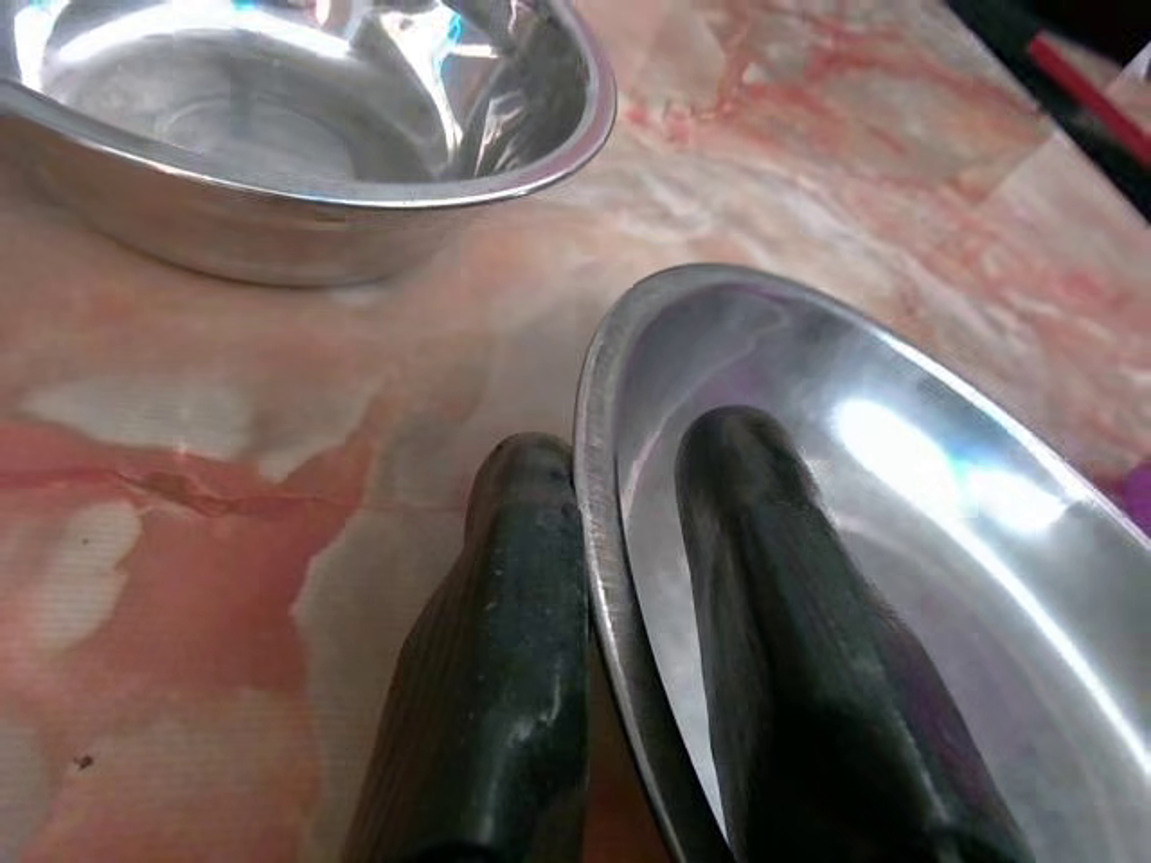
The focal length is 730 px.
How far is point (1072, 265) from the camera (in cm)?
37.1
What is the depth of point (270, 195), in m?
0.109
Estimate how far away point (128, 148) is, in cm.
9.9
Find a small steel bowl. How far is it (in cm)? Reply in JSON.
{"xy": [281, 142], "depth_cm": 17.1}
